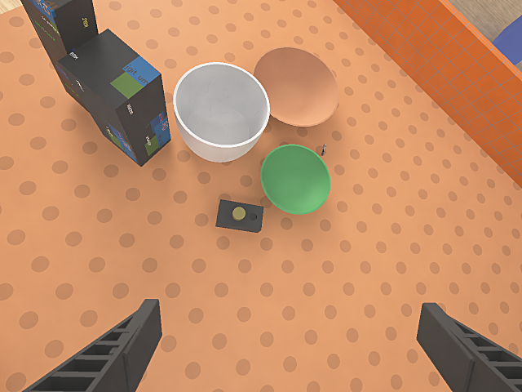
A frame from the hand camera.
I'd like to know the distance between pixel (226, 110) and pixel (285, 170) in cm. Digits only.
15.1
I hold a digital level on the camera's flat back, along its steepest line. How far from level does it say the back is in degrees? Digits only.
20
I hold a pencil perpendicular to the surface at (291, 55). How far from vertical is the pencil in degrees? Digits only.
55
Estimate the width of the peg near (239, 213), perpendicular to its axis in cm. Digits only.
1.9
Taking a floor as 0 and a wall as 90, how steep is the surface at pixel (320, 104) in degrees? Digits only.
38
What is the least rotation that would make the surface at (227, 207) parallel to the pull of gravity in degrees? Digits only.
90
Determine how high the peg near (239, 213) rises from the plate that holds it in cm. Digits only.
0.9
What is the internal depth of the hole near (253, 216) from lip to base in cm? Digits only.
0.4
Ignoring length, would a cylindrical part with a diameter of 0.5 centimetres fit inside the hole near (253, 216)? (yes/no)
yes
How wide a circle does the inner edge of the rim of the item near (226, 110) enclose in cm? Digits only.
13.5
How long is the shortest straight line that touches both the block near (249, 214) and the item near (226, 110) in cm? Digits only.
6.3
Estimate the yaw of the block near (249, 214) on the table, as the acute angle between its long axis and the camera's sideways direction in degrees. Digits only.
7
